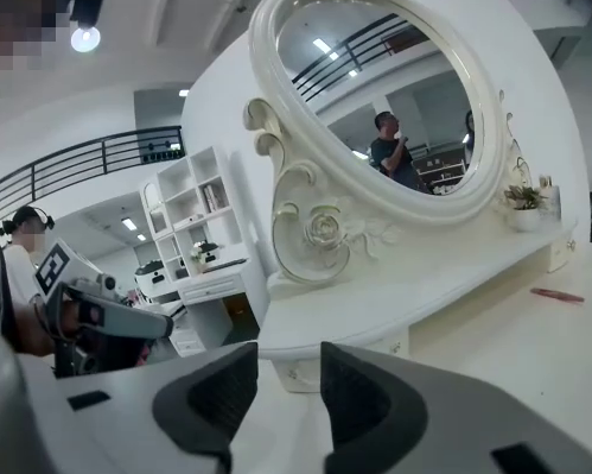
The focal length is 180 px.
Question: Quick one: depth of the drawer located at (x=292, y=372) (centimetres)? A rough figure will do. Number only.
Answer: 17

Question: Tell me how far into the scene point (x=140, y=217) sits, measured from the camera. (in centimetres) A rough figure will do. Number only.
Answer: 285

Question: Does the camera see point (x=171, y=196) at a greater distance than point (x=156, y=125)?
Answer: No

